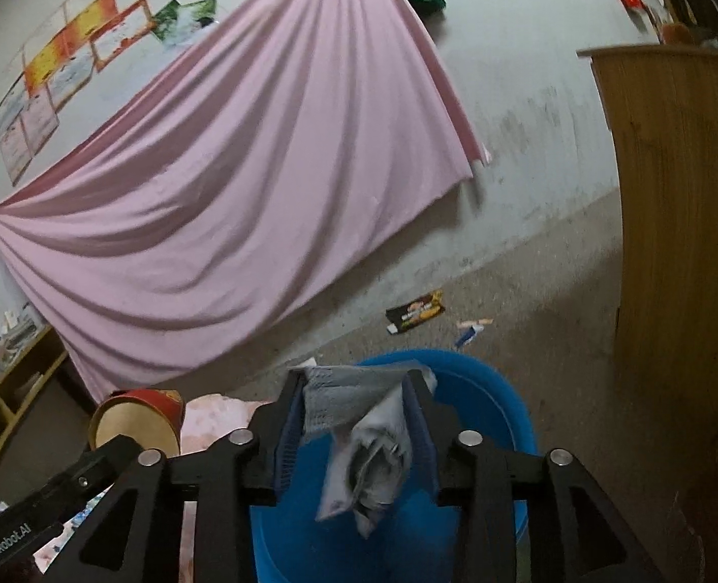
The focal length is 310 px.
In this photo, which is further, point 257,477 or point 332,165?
point 332,165

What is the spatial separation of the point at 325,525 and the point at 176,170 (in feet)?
3.258

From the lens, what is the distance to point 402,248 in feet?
3.643

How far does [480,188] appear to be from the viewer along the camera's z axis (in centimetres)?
107.2

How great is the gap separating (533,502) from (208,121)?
1.053m

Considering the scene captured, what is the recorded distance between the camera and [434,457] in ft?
0.240

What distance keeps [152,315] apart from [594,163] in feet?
6.589

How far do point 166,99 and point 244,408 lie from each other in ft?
3.087

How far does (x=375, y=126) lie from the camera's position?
86.0 centimetres

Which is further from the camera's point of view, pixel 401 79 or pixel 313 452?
pixel 401 79

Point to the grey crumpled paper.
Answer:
[369, 447]

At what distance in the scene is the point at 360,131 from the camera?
33.99 inches

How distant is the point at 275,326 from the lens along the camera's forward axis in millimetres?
1132

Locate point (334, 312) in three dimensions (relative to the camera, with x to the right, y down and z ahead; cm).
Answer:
(-9.2, 7.6, 115.9)

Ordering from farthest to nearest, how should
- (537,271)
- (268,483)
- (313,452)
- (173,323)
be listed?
(537,271), (173,323), (313,452), (268,483)

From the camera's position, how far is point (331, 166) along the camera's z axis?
0.883m

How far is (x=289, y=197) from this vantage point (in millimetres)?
911

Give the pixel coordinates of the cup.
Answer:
[137, 424]

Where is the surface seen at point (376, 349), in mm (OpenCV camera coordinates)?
(60, 199, 1061)
